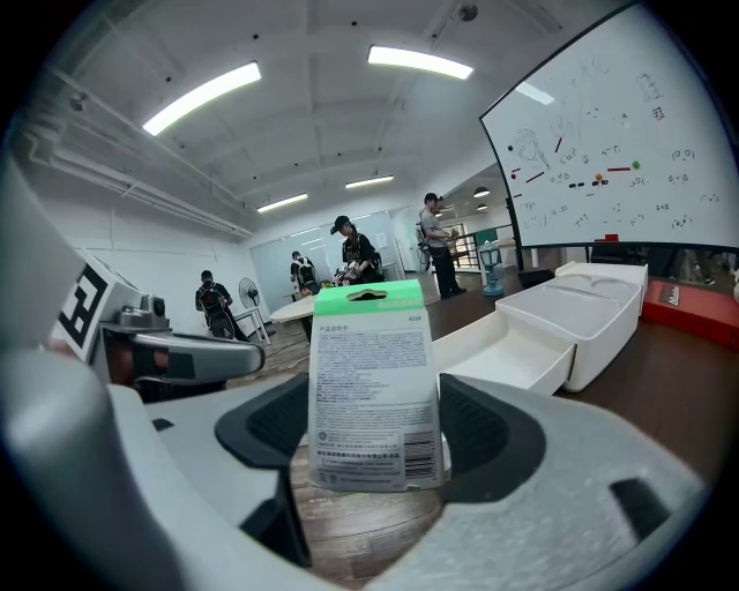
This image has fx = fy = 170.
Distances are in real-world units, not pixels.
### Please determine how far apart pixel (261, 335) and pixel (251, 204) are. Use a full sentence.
Going straight from pixel (261, 335) to pixel (251, 204) covers 371.5 centimeters.

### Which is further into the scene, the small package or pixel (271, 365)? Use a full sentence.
Measured from the camera, the farther of the small package and pixel (271, 365) is pixel (271, 365).

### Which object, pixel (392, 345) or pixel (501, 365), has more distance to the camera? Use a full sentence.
Between pixel (501, 365) and pixel (392, 345), the one that lies farther from the camera is pixel (501, 365).

